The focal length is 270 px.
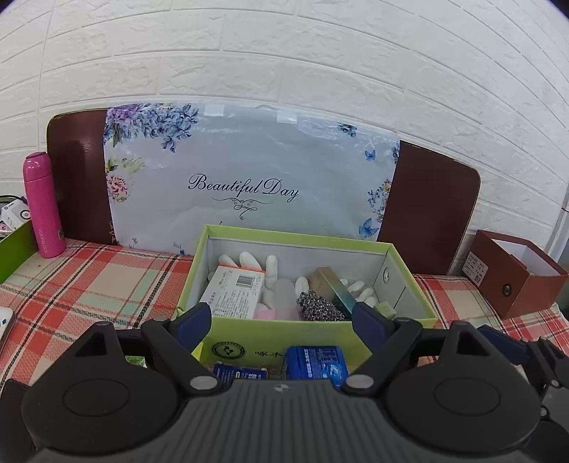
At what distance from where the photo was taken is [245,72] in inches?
13.34

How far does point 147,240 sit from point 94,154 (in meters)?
0.189

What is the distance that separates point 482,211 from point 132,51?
755 millimetres

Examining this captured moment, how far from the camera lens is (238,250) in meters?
0.372

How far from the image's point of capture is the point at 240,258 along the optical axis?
0.371 metres

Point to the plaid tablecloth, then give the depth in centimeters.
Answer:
(106,281), 34.6 centimeters

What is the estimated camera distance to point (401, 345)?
77 mm

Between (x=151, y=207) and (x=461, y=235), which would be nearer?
(x=151, y=207)

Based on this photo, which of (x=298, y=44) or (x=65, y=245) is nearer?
(x=298, y=44)

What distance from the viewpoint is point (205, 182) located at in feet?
1.297

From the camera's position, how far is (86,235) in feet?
1.412

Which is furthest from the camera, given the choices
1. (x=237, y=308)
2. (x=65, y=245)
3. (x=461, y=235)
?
(x=461, y=235)

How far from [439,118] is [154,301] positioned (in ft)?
1.806

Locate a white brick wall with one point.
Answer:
[284, 53]

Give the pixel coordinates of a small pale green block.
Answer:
(385, 308)

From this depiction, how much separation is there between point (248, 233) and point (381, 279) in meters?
0.222

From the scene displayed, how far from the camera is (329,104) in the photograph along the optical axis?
0.368 metres

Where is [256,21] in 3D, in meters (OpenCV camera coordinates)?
(-0.036, -0.332, 0.297)

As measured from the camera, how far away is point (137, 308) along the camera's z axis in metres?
0.316

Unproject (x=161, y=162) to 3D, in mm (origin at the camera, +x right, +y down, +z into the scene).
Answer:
(-187, -123, 373)
